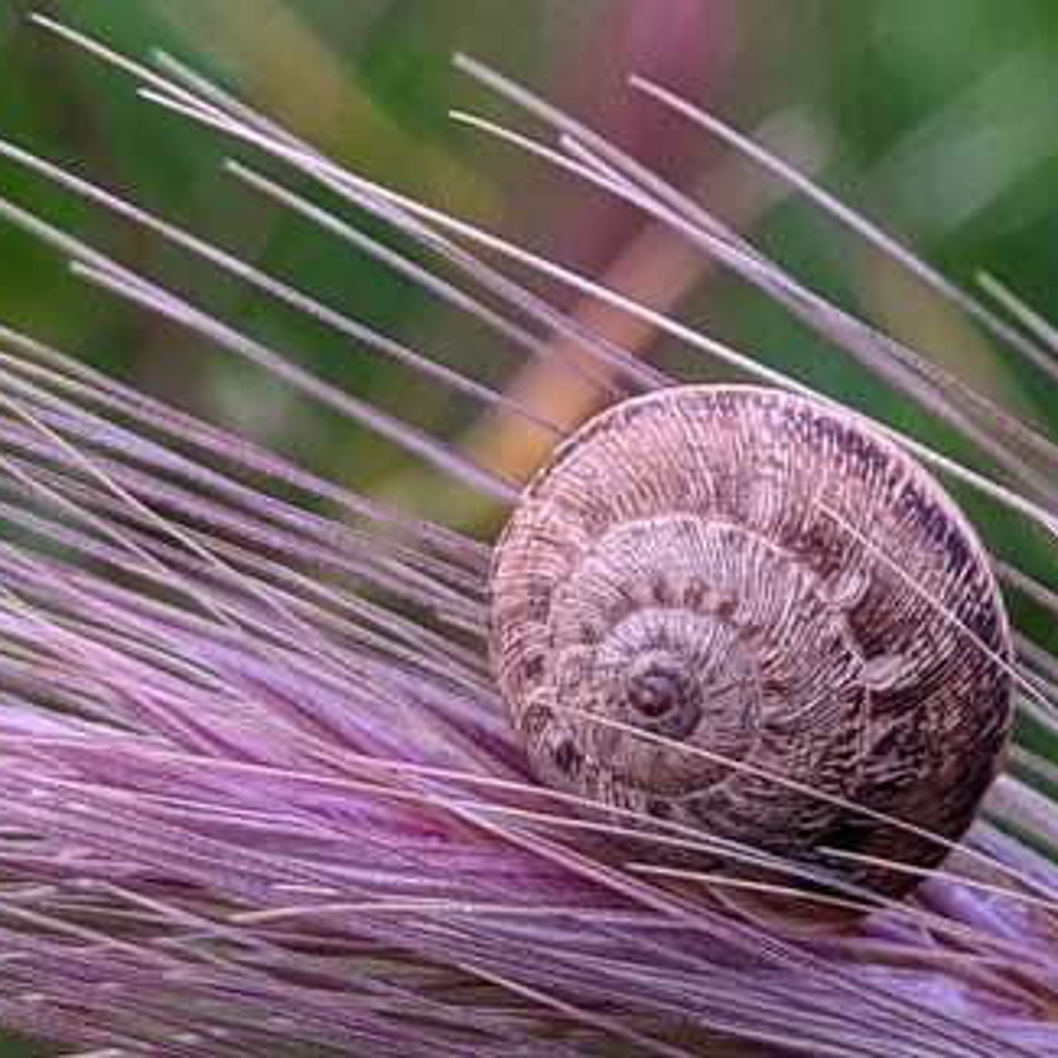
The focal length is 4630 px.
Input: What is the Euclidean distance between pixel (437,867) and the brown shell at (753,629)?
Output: Around 12mm.
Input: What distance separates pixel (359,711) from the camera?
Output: It's 116mm away.
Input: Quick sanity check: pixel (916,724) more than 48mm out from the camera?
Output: yes
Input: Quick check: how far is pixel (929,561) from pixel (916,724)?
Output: roughly 4mm
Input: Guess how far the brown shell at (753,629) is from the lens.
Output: That's 120mm.
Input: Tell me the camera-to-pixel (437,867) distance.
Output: Estimated at 112mm.
